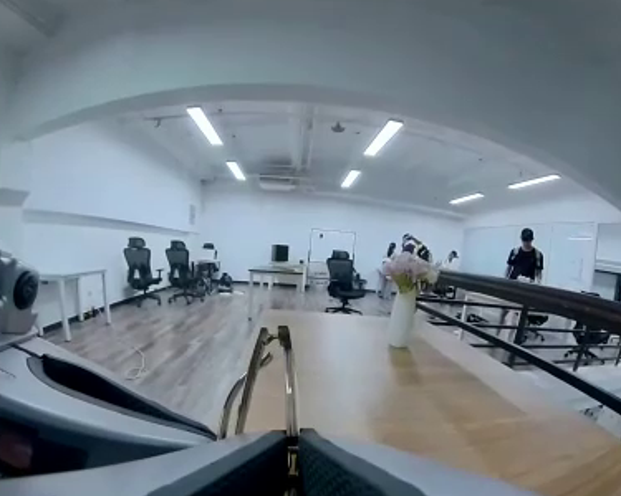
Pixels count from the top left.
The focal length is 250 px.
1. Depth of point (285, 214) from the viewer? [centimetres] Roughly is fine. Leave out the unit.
573
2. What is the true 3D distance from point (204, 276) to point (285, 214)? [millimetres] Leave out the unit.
2264
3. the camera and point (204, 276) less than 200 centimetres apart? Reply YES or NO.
NO.
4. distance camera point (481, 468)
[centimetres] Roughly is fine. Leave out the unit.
22
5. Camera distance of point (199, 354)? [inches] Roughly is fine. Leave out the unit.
83
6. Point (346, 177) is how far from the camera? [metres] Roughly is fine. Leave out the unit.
5.53
